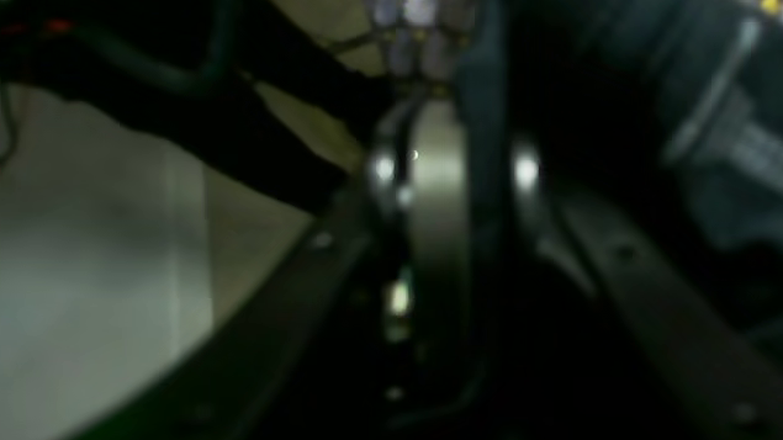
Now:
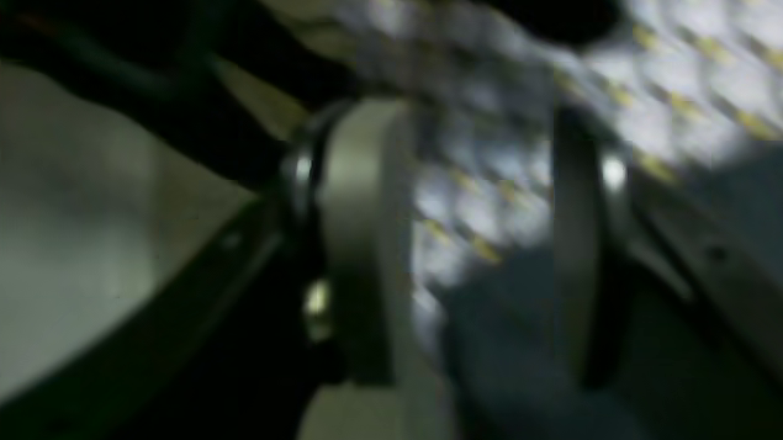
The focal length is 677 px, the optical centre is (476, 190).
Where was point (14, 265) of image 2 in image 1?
[76, 296]
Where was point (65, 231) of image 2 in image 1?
[124, 260]
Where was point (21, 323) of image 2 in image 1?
[85, 352]
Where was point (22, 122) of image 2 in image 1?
[78, 158]
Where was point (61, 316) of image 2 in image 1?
[122, 344]
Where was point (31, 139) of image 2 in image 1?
[87, 174]
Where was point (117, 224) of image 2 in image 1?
[173, 252]
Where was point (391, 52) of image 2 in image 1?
[423, 43]
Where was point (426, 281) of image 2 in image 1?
hidden
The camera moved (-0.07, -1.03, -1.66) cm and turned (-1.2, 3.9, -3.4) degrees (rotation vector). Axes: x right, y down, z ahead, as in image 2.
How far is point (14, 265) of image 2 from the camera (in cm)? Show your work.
Same point in image 1: (76, 296)
Lens distortion: small
With the camera's turn undone = (76, 296) rotated by (1.2, -3.9, 3.4) degrees = (7, 260)
Parallax in x = 7 - 14 = -7 px, too small to triangulate
Estimated depth ≈ 125.8 cm
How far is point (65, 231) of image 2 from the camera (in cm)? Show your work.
Same point in image 1: (124, 260)
Lens distortion: small
With the camera's turn undone = (124, 260) rotated by (1.2, -3.9, 3.4) degrees = (61, 225)
Parallax in y = 225 - 231 = -6 px, too small to triangulate
Estimated depth ≈ 137.2 cm
